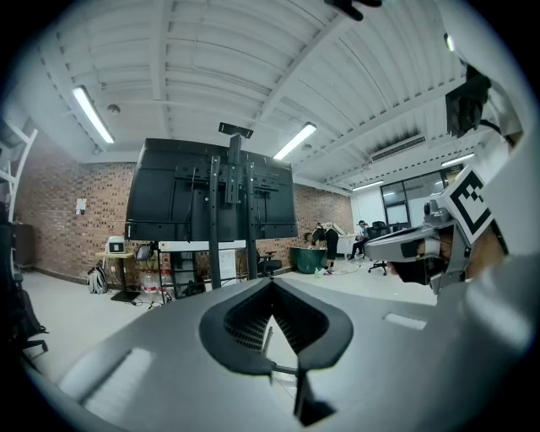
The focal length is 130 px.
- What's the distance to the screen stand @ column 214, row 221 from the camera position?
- around 60.0 cm
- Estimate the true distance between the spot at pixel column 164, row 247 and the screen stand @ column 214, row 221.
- around 115.3 cm
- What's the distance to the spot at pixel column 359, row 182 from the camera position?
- around 437.0 cm
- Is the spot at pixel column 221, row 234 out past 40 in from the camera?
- no
